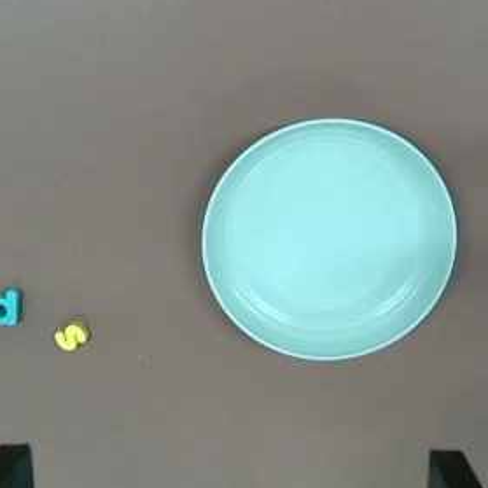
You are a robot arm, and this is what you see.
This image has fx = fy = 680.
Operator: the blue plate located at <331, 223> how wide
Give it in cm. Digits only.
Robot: 20.0
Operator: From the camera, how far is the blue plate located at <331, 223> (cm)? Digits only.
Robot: 54.7
